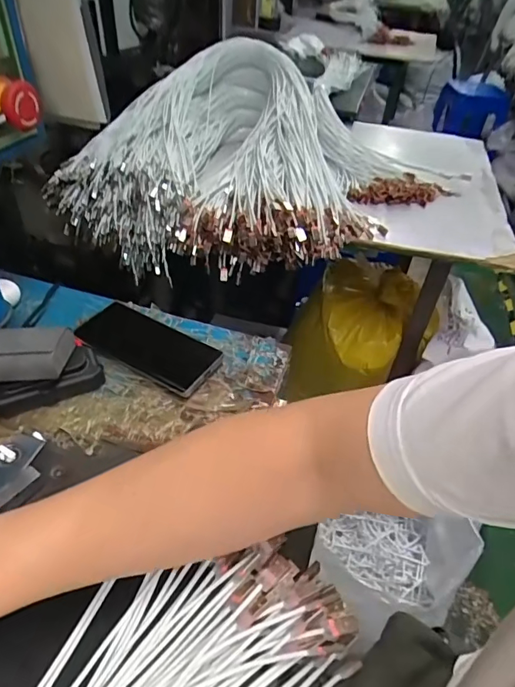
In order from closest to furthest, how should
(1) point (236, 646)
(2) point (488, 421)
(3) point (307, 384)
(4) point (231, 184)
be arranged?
(2) point (488, 421)
(1) point (236, 646)
(4) point (231, 184)
(3) point (307, 384)

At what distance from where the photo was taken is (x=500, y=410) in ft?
0.796

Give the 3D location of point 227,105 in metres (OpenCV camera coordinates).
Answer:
(-0.064, -0.512, 1.009)

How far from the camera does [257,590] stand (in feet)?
1.105

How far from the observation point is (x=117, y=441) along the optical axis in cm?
44.1

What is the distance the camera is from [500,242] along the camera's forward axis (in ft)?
2.679

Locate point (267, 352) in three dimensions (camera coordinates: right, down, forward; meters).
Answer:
(0.012, 0.010, 0.536)

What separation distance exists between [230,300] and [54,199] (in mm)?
982

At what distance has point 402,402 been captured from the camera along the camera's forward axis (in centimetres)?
28.3

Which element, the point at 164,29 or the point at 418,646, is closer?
the point at 418,646

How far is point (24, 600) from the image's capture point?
0.932 feet

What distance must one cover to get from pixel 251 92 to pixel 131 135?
28.8 cm

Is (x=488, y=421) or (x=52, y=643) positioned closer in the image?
(x=488, y=421)

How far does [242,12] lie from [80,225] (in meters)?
0.841

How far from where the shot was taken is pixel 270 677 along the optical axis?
1.017 feet

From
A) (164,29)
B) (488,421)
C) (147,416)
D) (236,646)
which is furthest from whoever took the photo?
(164,29)

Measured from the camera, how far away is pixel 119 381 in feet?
1.613

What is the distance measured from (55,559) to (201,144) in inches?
32.32

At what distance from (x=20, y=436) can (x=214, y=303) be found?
1.362 meters

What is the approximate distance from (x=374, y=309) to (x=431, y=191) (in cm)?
26.8

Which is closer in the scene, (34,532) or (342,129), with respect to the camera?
(34,532)

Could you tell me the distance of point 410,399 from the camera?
0.281 meters

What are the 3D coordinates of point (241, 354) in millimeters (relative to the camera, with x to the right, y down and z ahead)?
(-18, 13, 531)
